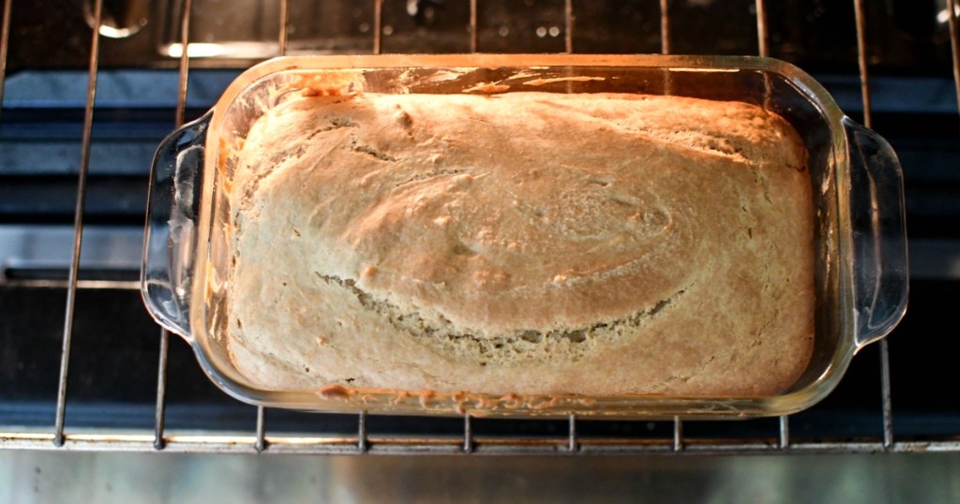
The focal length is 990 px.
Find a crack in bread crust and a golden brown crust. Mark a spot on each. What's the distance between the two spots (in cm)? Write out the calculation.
Crack in bread crust: pixel (507, 341), depth ≈ 35.4 cm
Golden brown crust: pixel (521, 245), depth ≈ 34.4 cm
Offset in the image plane ≈ 3.4 cm
Depth offset = 35.4 - 34.4 = 1.0 cm
Distance = sqrt(offset in the image plane^2 + depth offset^2) = sqrt(3.4^2 + 1.0^2) = 3.5 cm
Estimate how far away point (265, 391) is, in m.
0.358
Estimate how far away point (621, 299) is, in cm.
34.3
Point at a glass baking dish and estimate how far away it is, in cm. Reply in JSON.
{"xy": [763, 83], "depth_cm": 37.7}
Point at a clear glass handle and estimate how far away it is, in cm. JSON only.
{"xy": [876, 234], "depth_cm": 36.0}
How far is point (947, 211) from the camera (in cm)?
44.8
